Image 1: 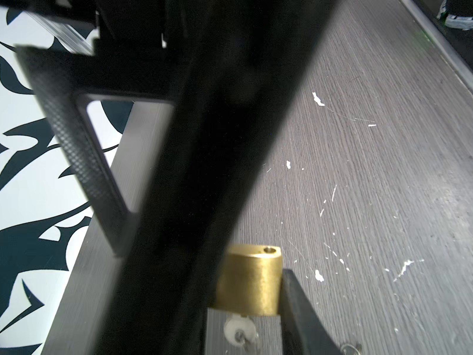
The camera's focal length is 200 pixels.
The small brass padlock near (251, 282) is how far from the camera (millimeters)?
89

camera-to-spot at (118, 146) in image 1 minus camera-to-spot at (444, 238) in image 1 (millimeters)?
425

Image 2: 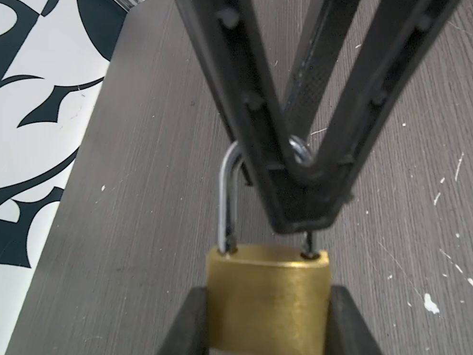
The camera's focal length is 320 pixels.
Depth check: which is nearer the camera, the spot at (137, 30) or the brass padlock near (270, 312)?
brass padlock near (270, 312)

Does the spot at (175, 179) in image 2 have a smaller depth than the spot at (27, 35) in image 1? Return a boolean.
True

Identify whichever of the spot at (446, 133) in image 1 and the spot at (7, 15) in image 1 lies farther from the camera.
spot at (7, 15) in image 1

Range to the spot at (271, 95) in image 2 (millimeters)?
60

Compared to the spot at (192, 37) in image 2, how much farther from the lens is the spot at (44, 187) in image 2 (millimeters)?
516

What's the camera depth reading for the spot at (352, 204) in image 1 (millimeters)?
225

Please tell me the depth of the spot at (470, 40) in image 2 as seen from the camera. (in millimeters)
237

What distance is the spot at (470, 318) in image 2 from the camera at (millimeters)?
196

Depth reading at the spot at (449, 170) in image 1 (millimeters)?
192

